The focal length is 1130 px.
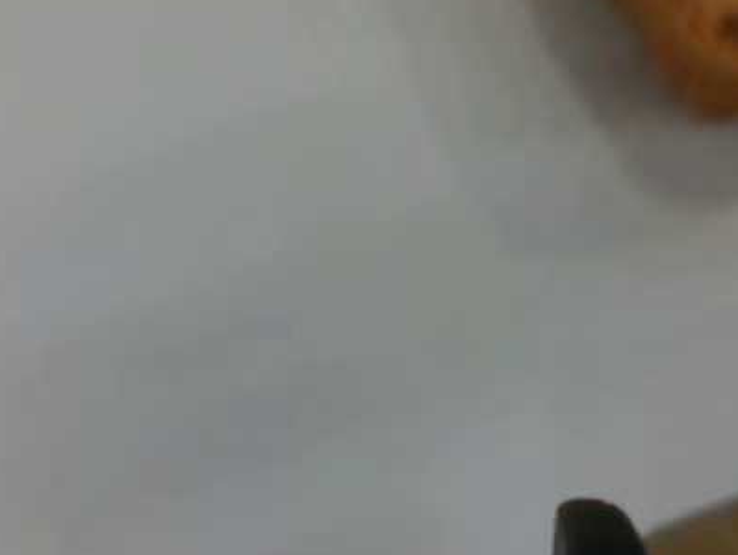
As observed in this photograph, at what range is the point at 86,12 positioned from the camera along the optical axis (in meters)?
0.540

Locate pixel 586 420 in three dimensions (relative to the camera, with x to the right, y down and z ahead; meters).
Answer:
(0.086, 0.057, 0.446)

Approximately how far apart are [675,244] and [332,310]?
0.482 ft

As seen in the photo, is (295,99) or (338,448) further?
(295,99)

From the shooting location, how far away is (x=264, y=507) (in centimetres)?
43.7

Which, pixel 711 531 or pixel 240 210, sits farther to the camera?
pixel 240 210

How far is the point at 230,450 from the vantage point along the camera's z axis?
1.466 feet

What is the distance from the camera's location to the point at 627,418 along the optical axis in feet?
1.464

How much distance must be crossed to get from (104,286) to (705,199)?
0.844 feet

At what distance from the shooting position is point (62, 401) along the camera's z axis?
45.8 cm

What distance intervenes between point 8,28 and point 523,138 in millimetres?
243

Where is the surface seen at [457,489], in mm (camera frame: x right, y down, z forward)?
(34, 82, 437)

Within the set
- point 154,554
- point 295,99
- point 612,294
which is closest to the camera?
point 154,554

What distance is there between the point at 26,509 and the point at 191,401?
74 mm

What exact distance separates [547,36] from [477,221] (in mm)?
102

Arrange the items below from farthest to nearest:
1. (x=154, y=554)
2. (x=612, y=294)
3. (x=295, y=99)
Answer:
1. (x=295, y=99)
2. (x=612, y=294)
3. (x=154, y=554)

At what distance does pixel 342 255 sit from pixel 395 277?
2.5 centimetres

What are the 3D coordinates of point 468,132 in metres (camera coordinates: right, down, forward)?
(0.044, -0.064, 0.505)

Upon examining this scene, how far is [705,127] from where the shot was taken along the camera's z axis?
1.643 feet

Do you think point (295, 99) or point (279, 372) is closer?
point (279, 372)

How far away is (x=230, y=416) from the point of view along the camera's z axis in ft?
1.485

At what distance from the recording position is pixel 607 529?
11.5cm

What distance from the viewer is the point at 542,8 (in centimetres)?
53.2
